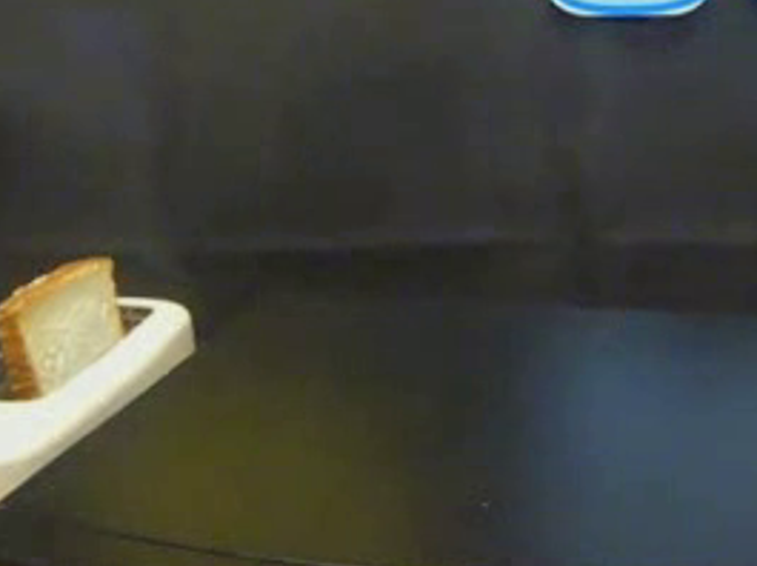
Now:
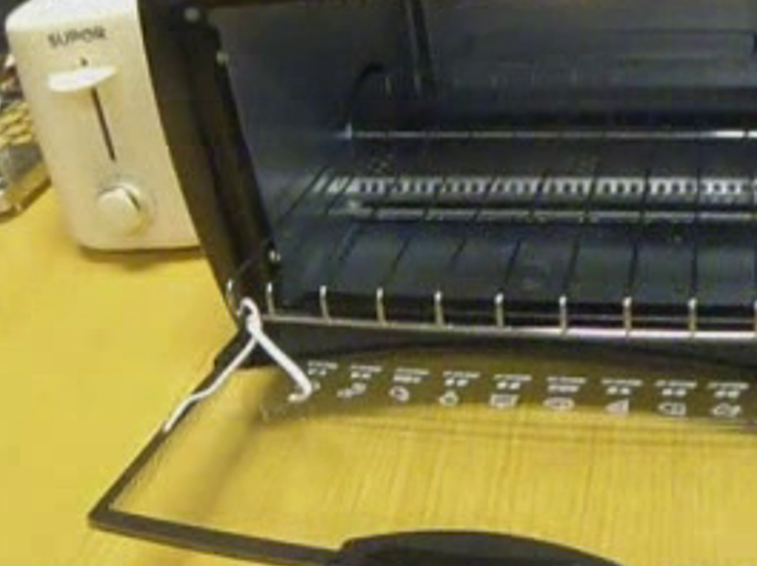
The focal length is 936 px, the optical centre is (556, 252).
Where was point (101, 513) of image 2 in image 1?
out of view
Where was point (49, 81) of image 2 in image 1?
out of view
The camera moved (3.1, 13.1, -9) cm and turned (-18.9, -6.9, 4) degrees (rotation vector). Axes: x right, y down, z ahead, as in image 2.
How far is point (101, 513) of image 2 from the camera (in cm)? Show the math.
Match in image 1: out of view, so can't triangulate
Estimated depth ≈ 25.2 cm
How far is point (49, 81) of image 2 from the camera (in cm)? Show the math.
Match in image 1: out of view, so can't triangulate
Estimated depth ≈ 41.3 cm
